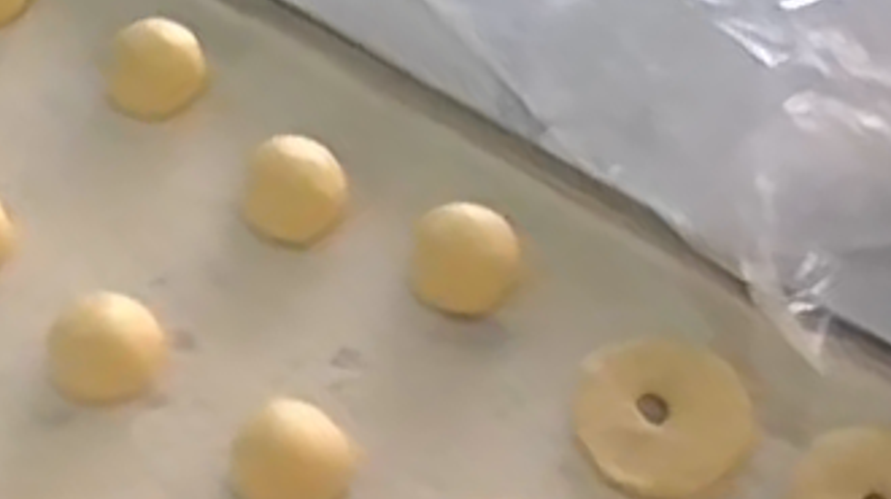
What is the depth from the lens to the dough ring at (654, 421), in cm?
56.4
